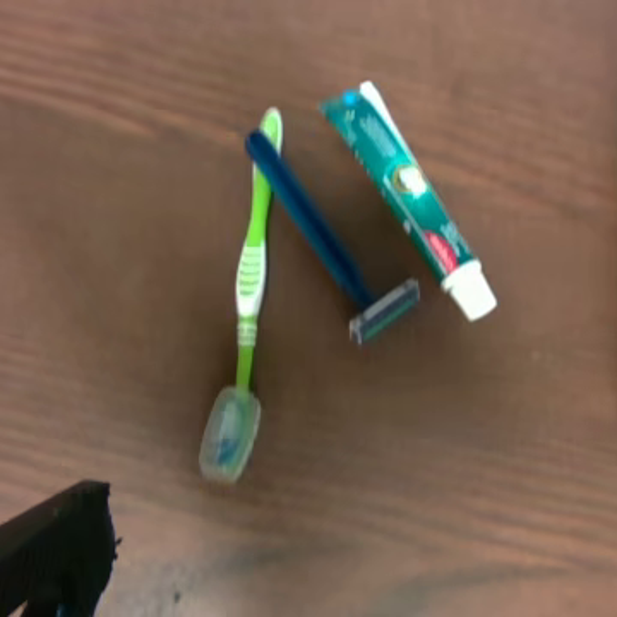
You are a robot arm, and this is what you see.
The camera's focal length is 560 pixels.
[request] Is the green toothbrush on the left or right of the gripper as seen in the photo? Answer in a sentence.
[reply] Aligning the TCP with the green toothbrush requires a shift to the left.
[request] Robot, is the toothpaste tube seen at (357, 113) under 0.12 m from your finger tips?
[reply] No.
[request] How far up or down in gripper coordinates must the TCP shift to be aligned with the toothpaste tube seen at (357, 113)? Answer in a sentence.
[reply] The gripper's vertical error to the toothpaste tube seen at (357, 113), expressed in its own frame, is 0.035 m up.
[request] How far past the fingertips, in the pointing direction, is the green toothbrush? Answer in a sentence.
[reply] Moving straight along its axis, the tool tip reaches the level of the green toothbrush after 0.121 m.
